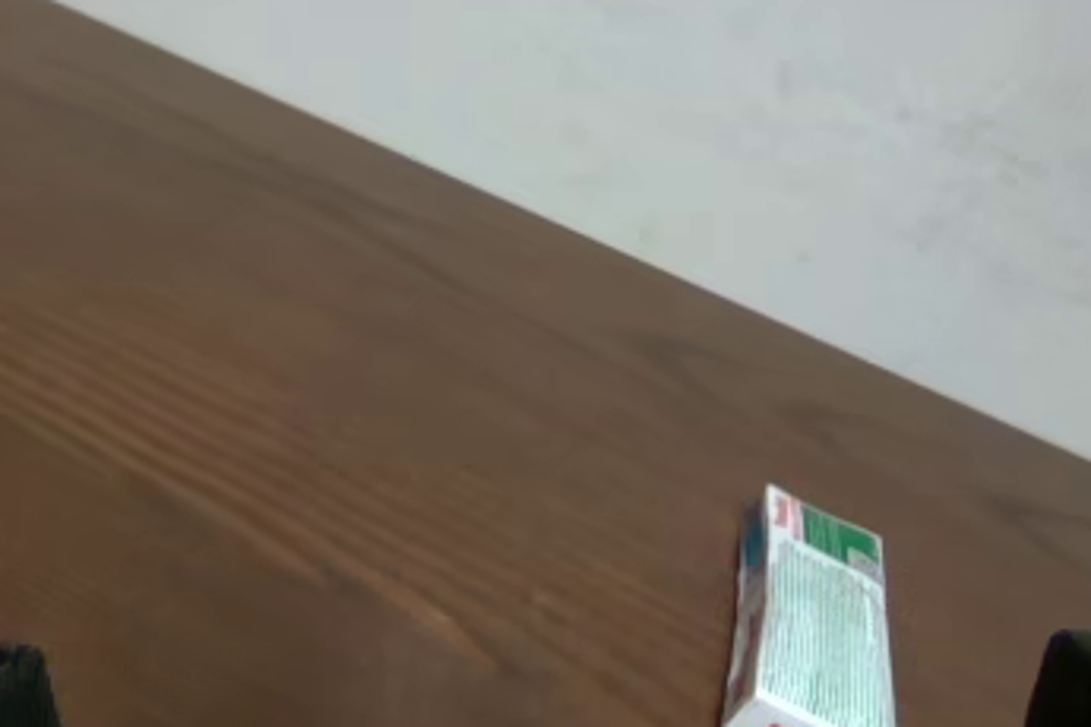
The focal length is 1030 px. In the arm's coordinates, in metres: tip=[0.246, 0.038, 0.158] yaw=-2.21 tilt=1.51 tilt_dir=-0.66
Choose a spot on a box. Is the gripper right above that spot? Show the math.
Box: pixel (817, 646)
Going straight down, the gripper lands: below the image
Offset right in the image ≈ 0.153 m
Offset up in the image ≈ 0.175 m
Image right, in the arm's axes = (cos(yaw), sin(yaw)) = (cos(-2.21), sin(-2.21)) = (-0.597, -0.803)
Image up, in the arm's axes = (-sin(yaw), cos(yaw)) = (0.803, -0.597)
Move = offset right · image right + offset up · image up = 0.153 · (-0.597, -0.803) + 0.175 · (0.803, -0.597) = (0.049, -0.227) m
New position = tip + move = (0.246, 0.038) + (0.049, -0.227) = (0.295, -0.189) m
Length of the move = √(0.049² + (-0.227)²) = 0.232 m
Lined up (within 0.02 m)? 0.232 ≥ 0.02, so no
